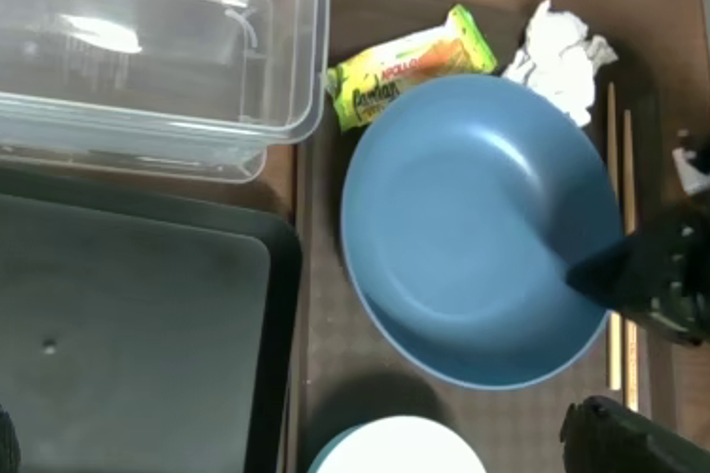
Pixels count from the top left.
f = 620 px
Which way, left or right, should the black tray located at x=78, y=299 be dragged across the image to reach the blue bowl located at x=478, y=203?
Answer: right
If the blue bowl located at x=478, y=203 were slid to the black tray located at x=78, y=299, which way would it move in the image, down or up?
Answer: down
